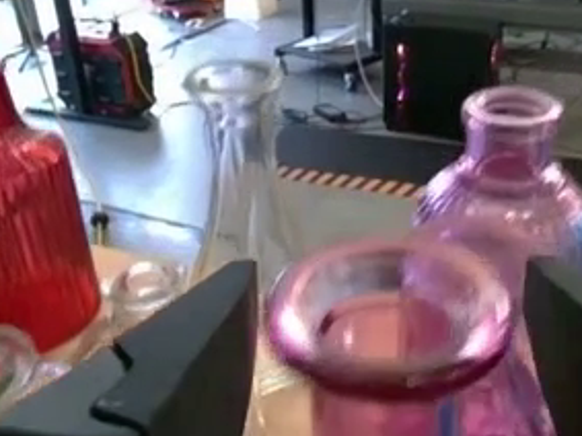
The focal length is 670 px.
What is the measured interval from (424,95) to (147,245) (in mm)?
1347

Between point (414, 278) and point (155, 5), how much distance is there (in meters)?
5.224

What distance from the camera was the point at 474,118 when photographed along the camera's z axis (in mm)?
198

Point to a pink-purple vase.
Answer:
(393,313)

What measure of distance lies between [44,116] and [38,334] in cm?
331.2

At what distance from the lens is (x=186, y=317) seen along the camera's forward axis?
0.272 ft

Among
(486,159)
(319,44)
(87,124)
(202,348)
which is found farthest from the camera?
(319,44)

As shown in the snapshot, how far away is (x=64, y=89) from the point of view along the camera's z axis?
3.292 meters

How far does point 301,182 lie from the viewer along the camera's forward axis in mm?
2596

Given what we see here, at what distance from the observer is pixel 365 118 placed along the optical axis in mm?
3099

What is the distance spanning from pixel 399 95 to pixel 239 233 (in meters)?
2.742

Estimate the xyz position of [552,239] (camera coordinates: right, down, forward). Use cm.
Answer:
(7.7, 0.6, 19.4)

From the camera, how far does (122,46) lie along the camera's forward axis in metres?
3.100

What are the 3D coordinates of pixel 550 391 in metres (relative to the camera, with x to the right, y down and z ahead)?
(0.037, 0.025, 0.096)

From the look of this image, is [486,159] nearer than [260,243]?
Yes

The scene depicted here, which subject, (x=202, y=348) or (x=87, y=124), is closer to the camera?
(x=202, y=348)

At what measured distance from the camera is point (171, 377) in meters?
0.068

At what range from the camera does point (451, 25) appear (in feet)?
8.644
